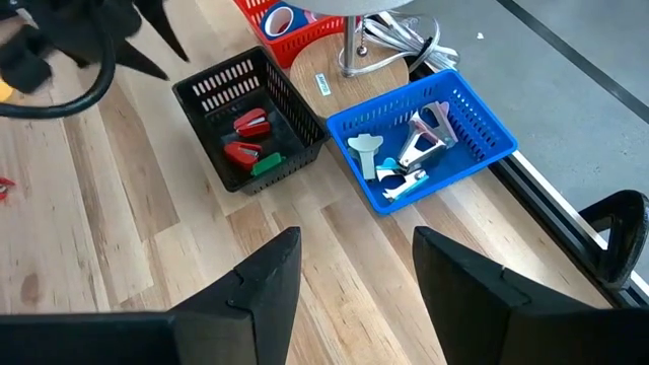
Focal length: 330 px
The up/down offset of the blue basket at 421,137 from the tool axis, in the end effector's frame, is 26 mm down.
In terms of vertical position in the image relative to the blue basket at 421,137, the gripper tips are further down.
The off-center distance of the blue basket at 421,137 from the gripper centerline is 90 mm to the right.
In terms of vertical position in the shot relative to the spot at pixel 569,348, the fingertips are further up.
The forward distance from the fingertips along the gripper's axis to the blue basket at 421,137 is 266 mm.
